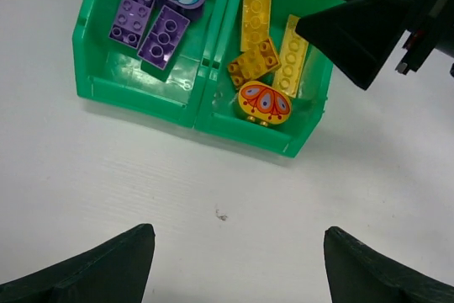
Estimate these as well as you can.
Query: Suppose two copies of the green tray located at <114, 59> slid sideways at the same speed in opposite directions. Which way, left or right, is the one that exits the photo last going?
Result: Right
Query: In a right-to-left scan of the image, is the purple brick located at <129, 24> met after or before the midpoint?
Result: After
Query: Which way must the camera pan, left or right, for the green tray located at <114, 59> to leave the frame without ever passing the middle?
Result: Right
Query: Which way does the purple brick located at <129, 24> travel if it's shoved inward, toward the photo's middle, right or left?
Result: Right
